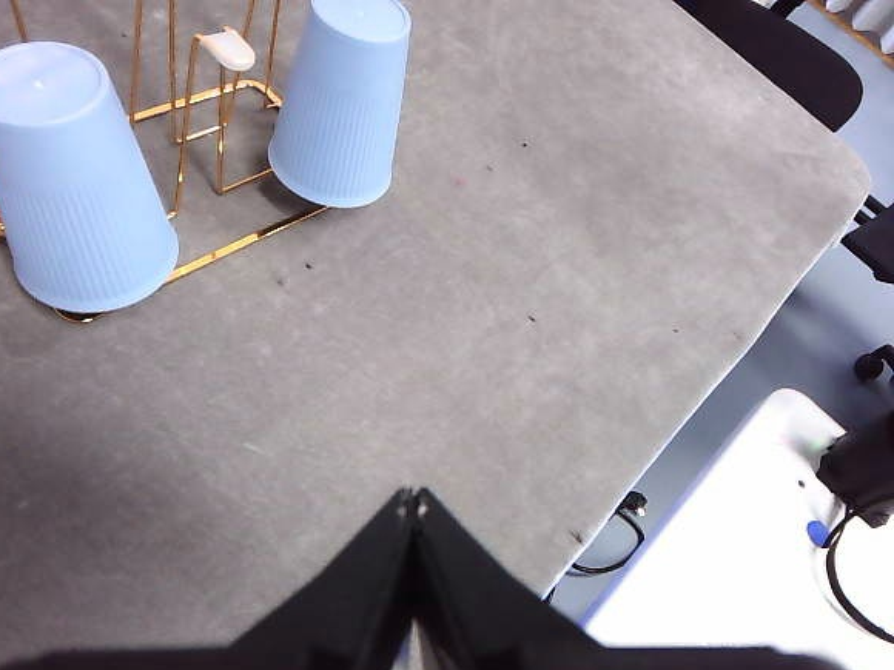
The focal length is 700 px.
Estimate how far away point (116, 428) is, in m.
0.386
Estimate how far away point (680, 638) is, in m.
0.424
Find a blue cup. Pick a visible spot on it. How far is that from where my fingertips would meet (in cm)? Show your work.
Where the fingertips would meet: at (411, 512), depth ~ 13.3 cm
Blue cup: at (330, 153), depth ~ 42.0 cm
Forward = object depth - fingertip depth = 42.0 - 13.3 = 28.7 cm
Right of the fingertips ~ -4.9 cm
Down from the fingertips ~ -15.8 cm
Total distance = sqrt(forward**2 + right**2 + down**2) = sqrt(28.7**2 + (-4.9)**2 + (-15.8)**2) = 33.1 cm
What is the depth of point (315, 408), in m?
0.427
